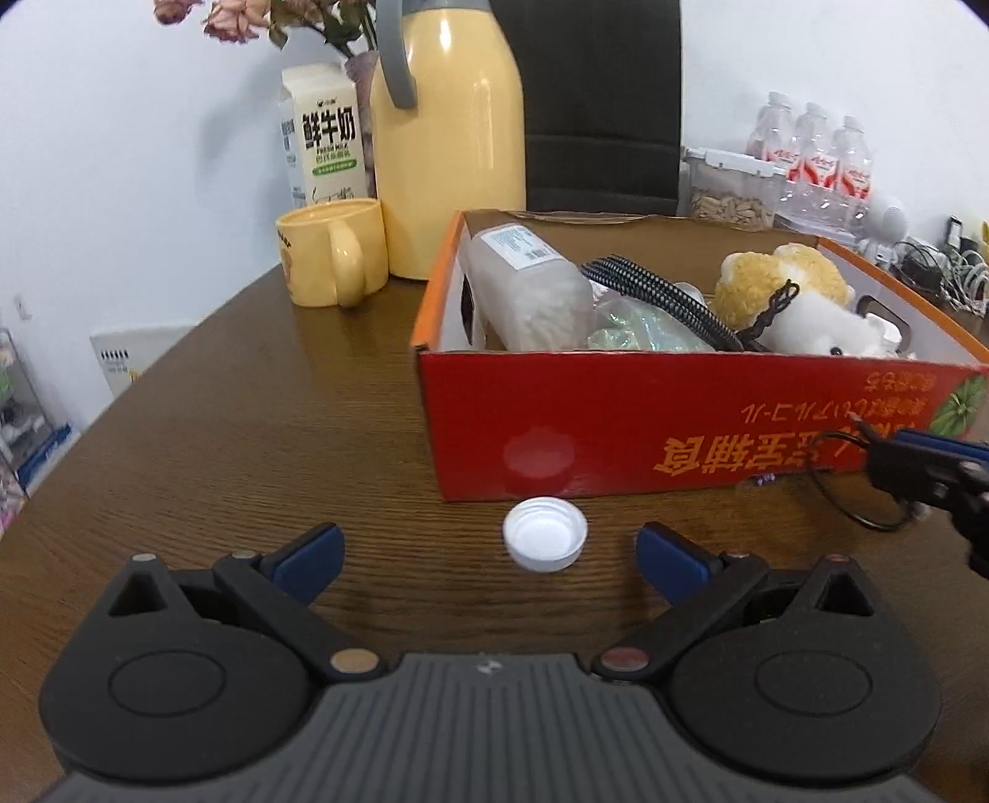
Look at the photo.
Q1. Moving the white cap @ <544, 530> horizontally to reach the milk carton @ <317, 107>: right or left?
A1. left

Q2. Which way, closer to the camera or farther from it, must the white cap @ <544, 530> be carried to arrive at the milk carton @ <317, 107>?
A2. farther

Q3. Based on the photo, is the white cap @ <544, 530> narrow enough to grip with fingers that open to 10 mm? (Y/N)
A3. N

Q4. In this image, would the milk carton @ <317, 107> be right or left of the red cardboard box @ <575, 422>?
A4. left

